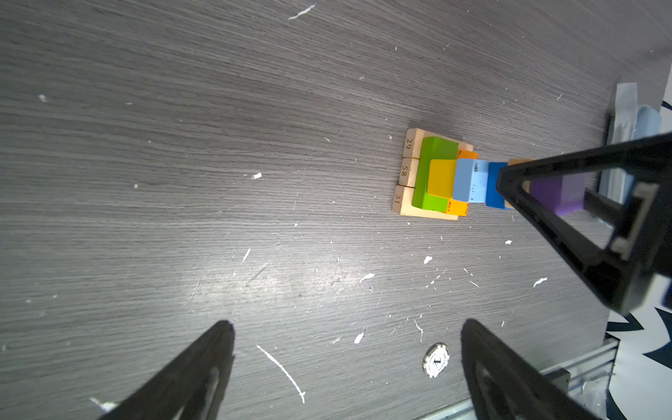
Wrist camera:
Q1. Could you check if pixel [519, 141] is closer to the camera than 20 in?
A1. yep

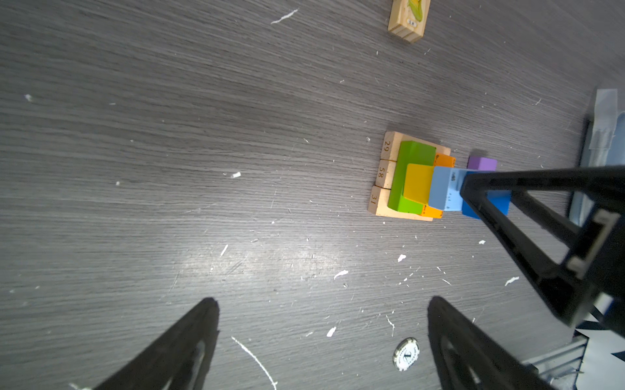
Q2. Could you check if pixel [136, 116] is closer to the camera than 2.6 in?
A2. nope

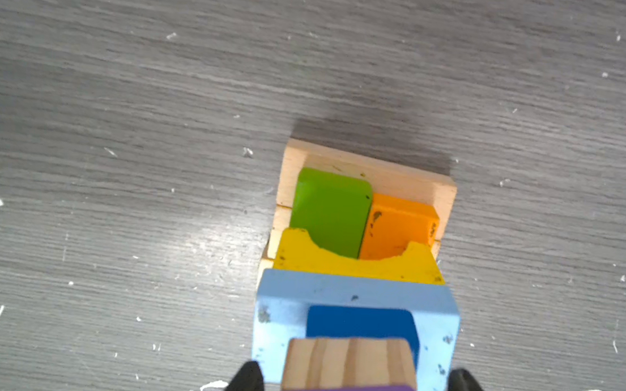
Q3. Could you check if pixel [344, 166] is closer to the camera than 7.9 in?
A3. yep

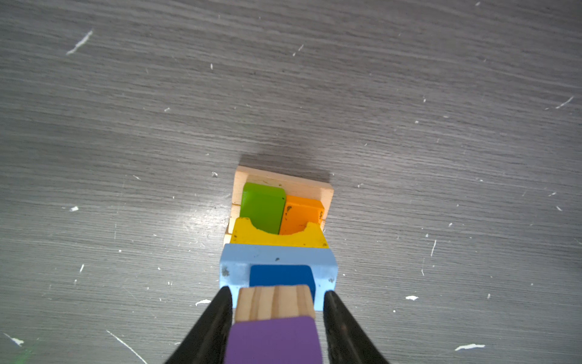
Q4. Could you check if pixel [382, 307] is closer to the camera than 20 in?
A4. yep

